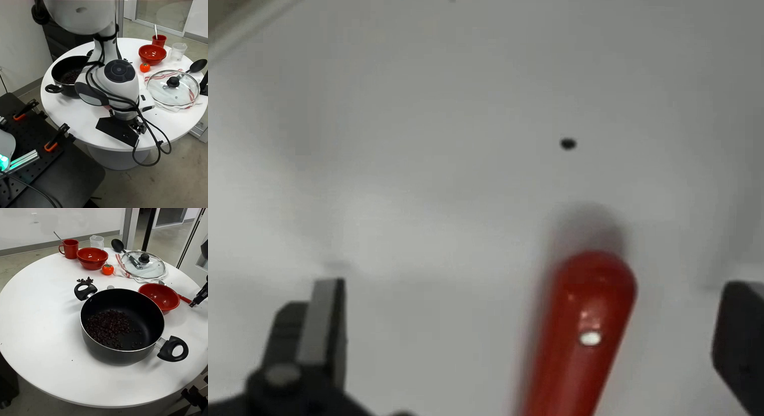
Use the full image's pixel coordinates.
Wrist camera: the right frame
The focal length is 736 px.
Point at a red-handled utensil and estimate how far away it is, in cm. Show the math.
Location: (576, 382)
Edges: (533, 354), (609, 371)
Apparent span = √((609 - 533)² + (371 - 354)²) = 78 px
True span ≈ 1.7 cm
Depth = focal length × true span / apparent span = 736 × 1.7 / 78 = 16.0 cm
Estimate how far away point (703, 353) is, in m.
0.17
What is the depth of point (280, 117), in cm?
14.6
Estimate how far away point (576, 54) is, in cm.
13.7
